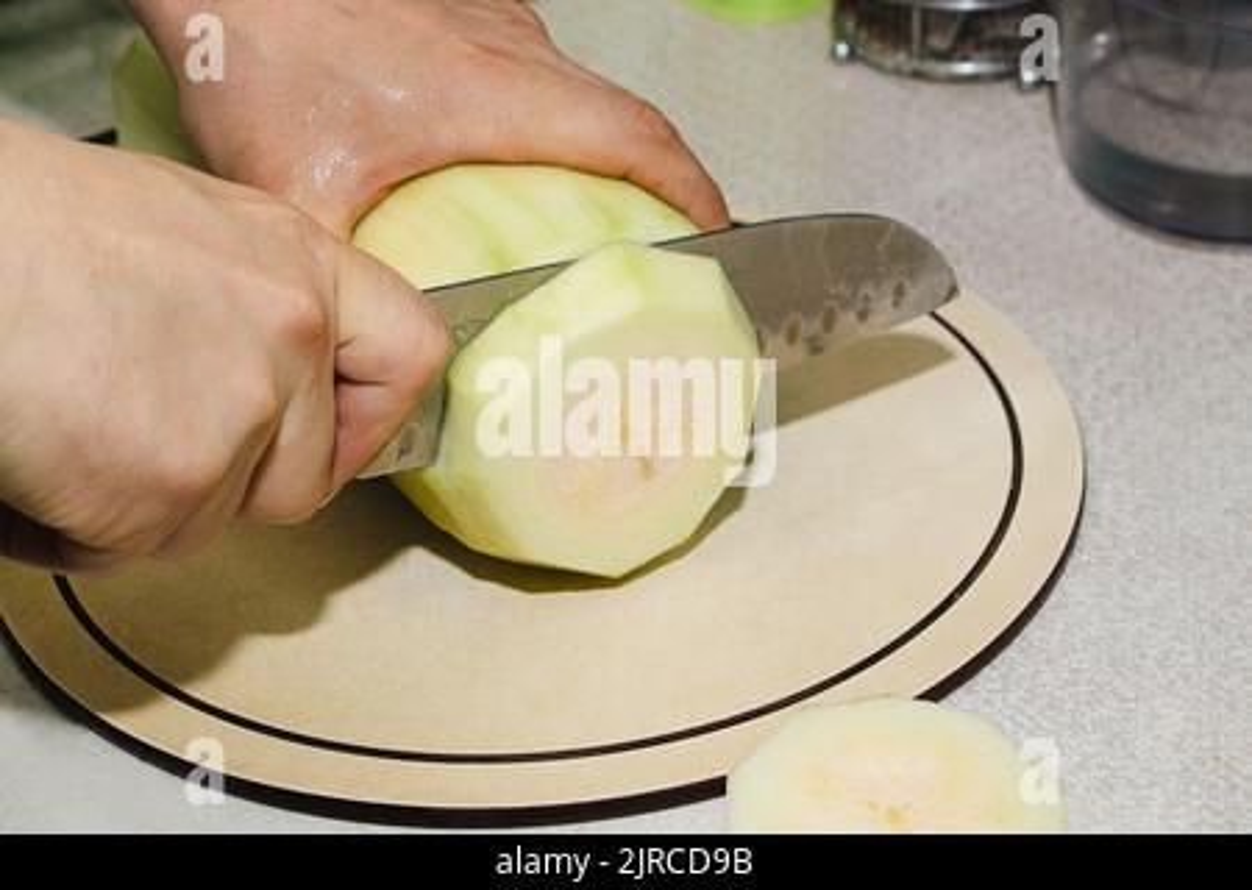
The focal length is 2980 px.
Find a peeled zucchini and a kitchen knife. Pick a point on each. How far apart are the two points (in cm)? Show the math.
Peeled zucchini: at (521, 337), depth: about 77.6 cm
Kitchen knife: at (769, 282), depth: about 81.9 cm
Offset across the image: about 6.9 cm
Depth offset = 81.9 - 77.6 = 4.3 cm
Distance = sqrt(offset across the image^2 + depth offset^2) = sqrt(6.9^2 + 4.3^2) = 8.1 cm
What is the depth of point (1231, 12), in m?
0.97
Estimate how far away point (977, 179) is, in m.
1.00
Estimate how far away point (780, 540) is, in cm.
82.7
